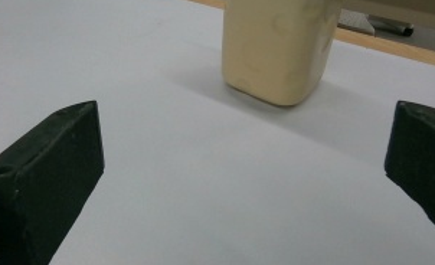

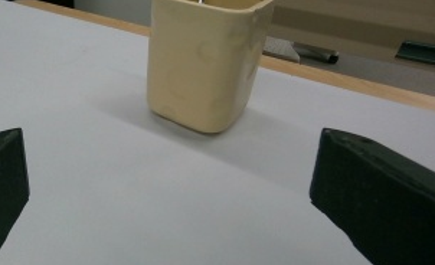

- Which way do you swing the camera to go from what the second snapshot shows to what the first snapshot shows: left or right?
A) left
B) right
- A) left
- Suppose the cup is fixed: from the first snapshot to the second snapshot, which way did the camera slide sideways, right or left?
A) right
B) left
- A) right
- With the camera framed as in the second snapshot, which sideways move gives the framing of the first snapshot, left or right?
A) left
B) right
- A) left
